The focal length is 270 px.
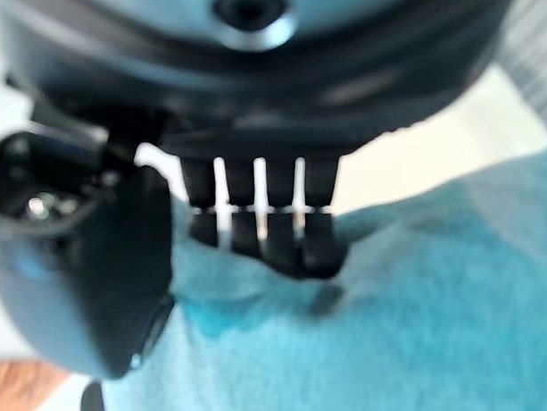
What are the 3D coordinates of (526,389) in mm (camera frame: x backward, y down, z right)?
(-82, 59, 81)

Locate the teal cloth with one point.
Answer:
(393,331)

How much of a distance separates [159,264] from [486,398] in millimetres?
114

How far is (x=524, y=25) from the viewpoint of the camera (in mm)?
641

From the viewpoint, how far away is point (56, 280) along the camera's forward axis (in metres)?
0.06

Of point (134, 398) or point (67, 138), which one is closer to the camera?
point (67, 138)

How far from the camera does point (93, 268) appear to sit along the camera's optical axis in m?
0.07

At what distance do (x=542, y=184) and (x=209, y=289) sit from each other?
0.16m

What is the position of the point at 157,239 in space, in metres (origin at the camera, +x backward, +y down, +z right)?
(-0.084, 0.011, -0.036)

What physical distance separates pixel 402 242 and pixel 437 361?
0.150 feet

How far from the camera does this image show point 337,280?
11.6 cm

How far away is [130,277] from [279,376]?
0.194 feet

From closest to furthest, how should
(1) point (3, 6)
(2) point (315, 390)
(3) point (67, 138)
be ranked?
(1) point (3, 6), (3) point (67, 138), (2) point (315, 390)

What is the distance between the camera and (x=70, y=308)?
0.07 meters

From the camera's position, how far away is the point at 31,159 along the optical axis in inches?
2.51

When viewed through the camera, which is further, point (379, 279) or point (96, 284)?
point (379, 279)

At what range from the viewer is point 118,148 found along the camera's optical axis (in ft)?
0.22

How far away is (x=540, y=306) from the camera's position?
3.63 inches
